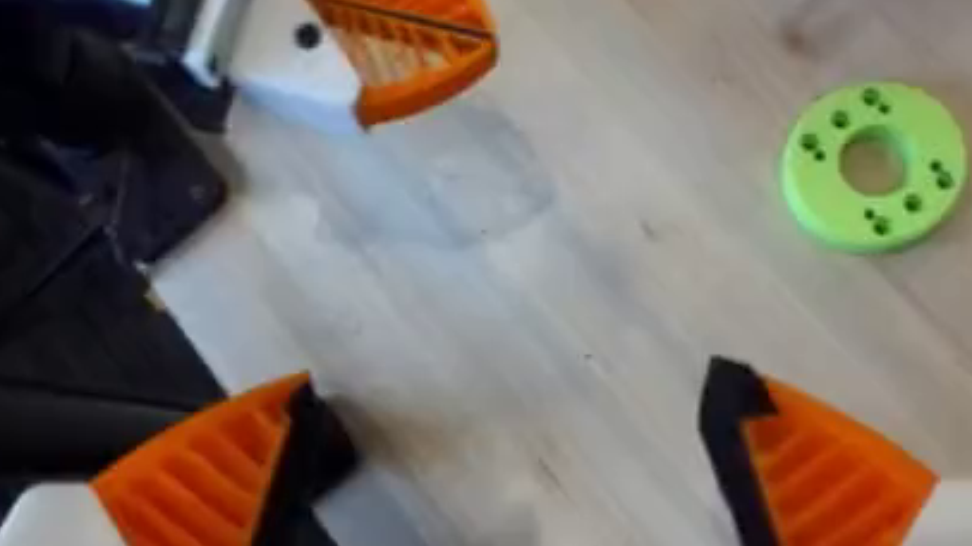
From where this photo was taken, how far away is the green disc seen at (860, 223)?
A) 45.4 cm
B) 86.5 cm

A

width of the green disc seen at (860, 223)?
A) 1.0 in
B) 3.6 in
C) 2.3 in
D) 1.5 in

B

